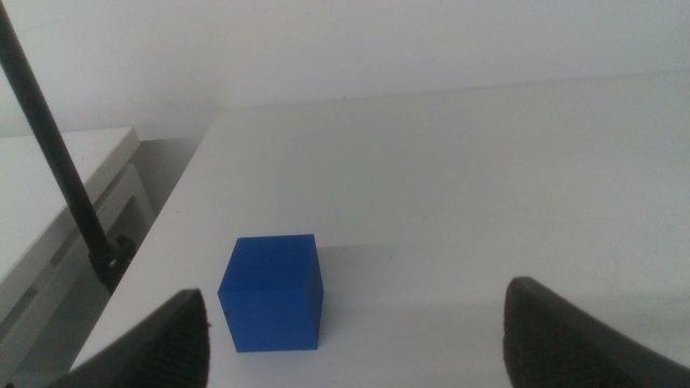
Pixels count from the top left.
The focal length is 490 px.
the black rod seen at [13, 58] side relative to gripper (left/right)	left
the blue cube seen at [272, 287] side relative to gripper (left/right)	left
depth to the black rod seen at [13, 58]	0.360 meters
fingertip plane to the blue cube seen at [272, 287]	0.118 meters
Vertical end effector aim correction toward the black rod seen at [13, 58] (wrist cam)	up
